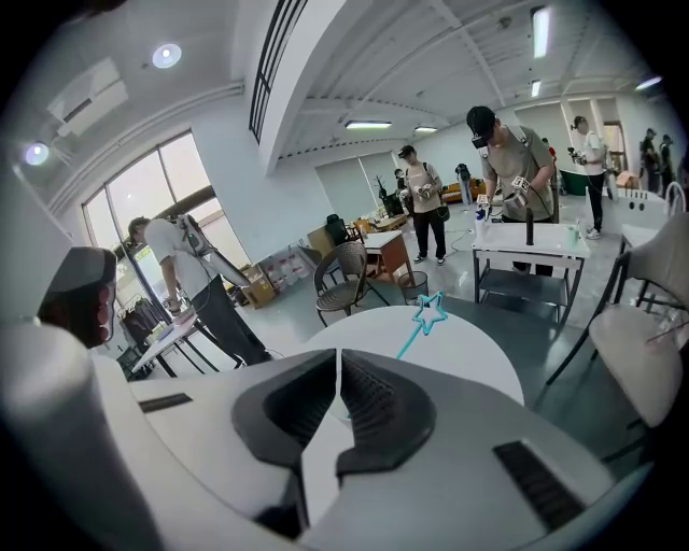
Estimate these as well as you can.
What distance is the point at (417, 255) from the camera at?
About 2.81 metres.
What's the camera's distance to the point at (346, 121)?
About 2.54 metres.
Which one's further back, the point at (492, 276) or the point at (465, 373)?
The point at (492, 276).
Where along the depth axis is the point at (303, 329), counting from the camera?
About 1.94 metres.
Please report the distance between the lens and the point at (239, 171).
About 3.01 metres.
i need the depth for the point at (325, 308)
About 1.15 metres.
The point at (492, 276) to the point at (465, 373), how far?
About 1.24 metres.
